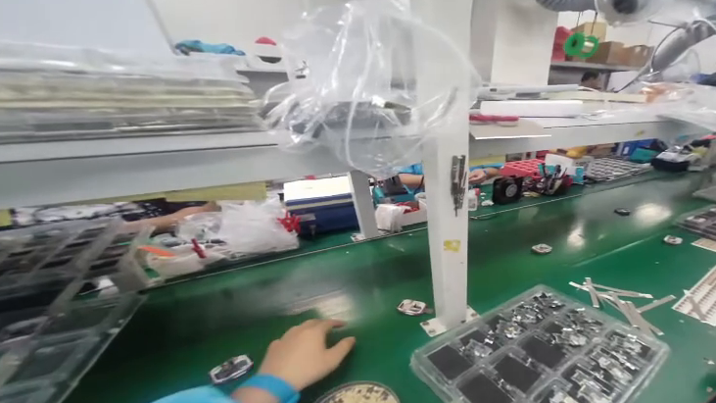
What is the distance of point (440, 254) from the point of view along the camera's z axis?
390 mm

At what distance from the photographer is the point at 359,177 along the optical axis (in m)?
0.784

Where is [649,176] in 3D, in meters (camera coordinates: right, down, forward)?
(1.388, -0.188, 1.162)

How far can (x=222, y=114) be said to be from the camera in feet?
0.987

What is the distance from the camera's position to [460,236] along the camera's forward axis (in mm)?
380

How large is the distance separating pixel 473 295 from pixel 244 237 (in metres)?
0.571

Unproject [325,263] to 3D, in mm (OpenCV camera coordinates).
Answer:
(-80, 221, 859)

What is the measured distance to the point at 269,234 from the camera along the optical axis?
84.2cm

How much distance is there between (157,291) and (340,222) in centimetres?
44.8

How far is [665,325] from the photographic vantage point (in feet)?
1.179

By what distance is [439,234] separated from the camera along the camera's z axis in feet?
1.230

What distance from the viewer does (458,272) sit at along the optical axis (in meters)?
0.406

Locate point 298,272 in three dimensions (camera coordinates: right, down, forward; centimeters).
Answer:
(-14.3, 24.2, 84.0)

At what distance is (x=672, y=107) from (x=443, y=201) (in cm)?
49.4

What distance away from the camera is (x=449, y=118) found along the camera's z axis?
1.009 feet
